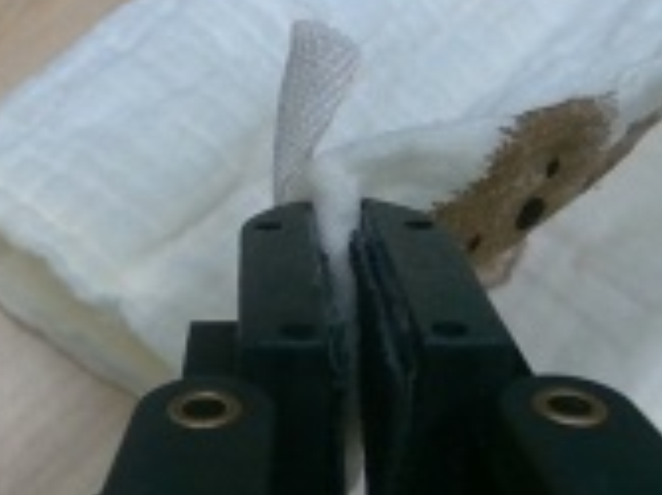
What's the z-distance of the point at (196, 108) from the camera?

Maybe 18 centimetres.

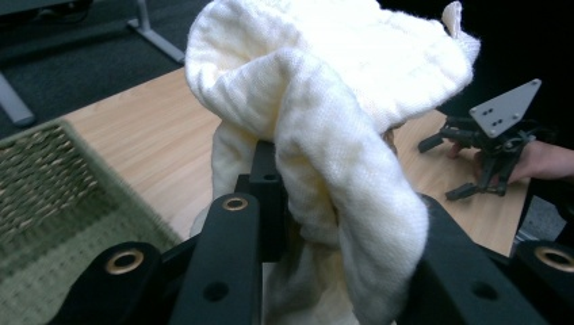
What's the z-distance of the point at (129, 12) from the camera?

Maybe 191 centimetres.

